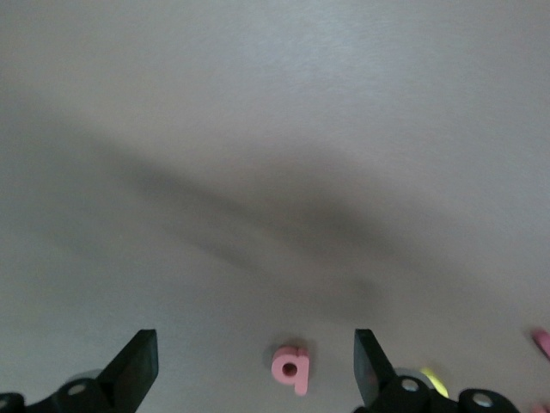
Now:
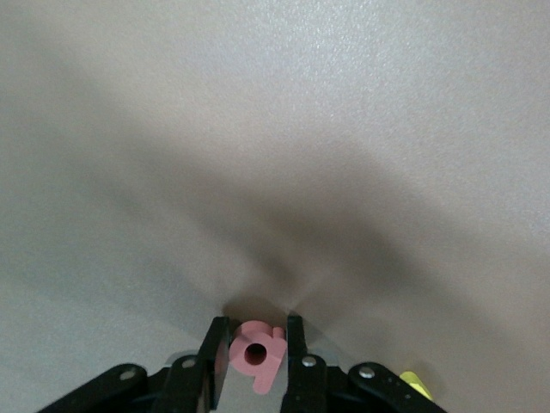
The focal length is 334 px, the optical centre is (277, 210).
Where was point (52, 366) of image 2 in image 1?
[170, 390]
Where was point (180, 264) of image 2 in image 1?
[258, 313]
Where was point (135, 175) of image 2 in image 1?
[222, 259]
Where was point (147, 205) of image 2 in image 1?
[232, 276]
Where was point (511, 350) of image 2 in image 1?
[497, 347]
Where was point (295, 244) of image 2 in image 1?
[336, 292]
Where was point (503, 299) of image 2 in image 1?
[485, 313]
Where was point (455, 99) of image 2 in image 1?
[434, 190]
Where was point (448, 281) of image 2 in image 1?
[445, 305]
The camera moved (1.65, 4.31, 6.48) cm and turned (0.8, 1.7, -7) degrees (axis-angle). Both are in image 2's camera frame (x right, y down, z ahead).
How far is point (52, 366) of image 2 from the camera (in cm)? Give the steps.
Same point in image 1: (170, 390)
Lens distortion: small
Without the rotation = (170, 390) rotated by (-0.8, -1.7, 7) degrees = (136, 383)
Disparity in x = 136 - 52 = 84 px
Pixels from centre = 136 - 277 = -141 px
Depth = (focal length * move right - pixels from centre * move ahead) / disparity = (334 * 1.65 - (-141) * 6.48) / 84 = (551.1 - (-913.68)) / 84 = 1464.78 / 84 = 17.4 cm
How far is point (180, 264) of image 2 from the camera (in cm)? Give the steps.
Same point in image 1: (258, 313)
Lens distortion: small
Without the rotation = (258, 313) rotated by (-0.8, -1.7, 7) degrees = (235, 315)
Disparity in x = 235 - 180 = 55 px
Pixels from centre = 235 - 277 = -42 px
Depth = (focal length * move right - pixels from centre * move ahead) / disparity = (334 * 1.65 - (-42) * 6.48) / 55 = (551.1 - (-272.16)) / 55 = 823.26 / 55 = 15.0 cm
